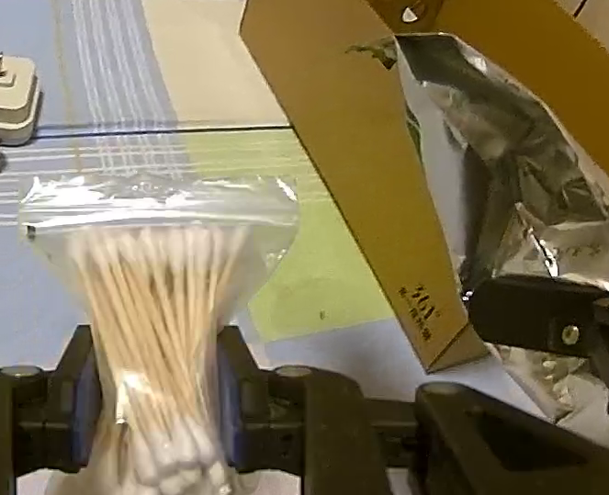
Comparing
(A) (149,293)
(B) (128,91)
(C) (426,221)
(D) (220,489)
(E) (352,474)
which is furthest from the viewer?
(B) (128,91)

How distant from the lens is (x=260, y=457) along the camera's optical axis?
0.345ft

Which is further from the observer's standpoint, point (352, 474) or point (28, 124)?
point (28, 124)

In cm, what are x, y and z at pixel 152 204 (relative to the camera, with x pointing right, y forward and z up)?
(-3.8, 16.6, 1.1)

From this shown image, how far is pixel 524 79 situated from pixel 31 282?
0.436 m

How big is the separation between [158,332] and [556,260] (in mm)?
110

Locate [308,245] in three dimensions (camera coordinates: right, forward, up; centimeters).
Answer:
(0.2, 44.0, 0.1)

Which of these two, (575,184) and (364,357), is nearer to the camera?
(575,184)

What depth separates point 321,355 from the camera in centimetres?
38.8

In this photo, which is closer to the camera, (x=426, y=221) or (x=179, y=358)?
(x=179, y=358)

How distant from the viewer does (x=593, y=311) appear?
167 millimetres

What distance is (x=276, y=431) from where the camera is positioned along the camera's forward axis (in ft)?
0.339

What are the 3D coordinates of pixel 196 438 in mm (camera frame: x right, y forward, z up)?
(-20, 133, -38)

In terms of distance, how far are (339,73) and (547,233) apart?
0.281m

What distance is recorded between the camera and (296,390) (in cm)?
10.8

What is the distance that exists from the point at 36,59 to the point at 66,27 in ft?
0.176

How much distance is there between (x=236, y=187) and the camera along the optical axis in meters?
0.175

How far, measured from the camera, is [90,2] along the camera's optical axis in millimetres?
534

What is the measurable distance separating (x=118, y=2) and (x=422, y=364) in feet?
1.275

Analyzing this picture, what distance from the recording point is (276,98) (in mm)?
529

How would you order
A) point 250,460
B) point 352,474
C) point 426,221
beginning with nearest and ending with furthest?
point 352,474, point 250,460, point 426,221

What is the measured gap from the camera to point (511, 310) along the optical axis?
0.190 meters

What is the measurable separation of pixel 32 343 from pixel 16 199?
10.2cm
